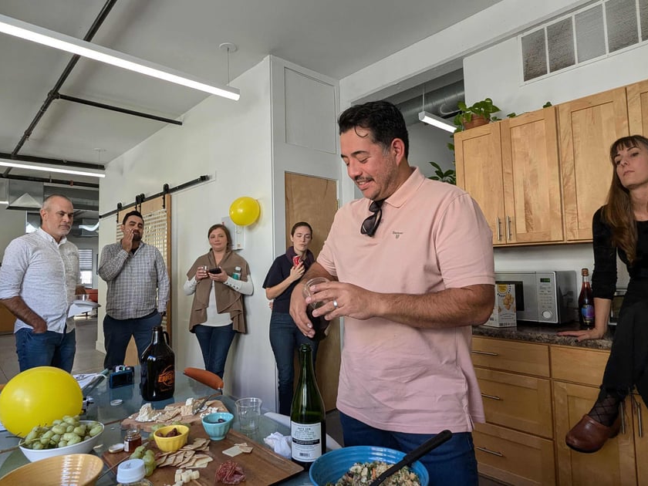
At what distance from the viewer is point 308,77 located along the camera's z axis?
4247 millimetres

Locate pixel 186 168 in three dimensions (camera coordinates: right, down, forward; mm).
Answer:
(-1758, -948, 5215)

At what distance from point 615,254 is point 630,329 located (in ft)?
1.47

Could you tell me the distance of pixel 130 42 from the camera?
3.65 metres

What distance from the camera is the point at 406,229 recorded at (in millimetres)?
1149

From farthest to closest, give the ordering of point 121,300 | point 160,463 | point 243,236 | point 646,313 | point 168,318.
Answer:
point 168,318, point 243,236, point 121,300, point 646,313, point 160,463

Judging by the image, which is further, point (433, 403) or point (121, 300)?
point (121, 300)

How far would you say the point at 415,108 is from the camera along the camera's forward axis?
15.5 feet

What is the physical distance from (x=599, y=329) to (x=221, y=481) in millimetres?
2281

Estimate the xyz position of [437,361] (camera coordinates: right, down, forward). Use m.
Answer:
(0.29, 0.31, 1.10)

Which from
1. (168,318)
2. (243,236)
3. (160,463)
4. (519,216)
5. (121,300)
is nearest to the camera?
(160,463)

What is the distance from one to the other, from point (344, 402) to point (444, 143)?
16.5 feet

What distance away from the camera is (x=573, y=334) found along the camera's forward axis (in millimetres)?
2416

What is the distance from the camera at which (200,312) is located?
385 cm

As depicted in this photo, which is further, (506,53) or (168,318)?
(168,318)

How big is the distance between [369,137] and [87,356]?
7.14m

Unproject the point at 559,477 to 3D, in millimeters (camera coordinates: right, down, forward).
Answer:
(1321, 1316, 2385)

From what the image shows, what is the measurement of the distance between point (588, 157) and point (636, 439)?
1.57 m

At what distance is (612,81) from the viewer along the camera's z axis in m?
2.80

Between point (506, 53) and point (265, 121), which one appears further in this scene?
point (265, 121)

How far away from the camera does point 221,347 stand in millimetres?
3838

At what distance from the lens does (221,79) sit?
442 centimetres

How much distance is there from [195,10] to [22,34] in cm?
122
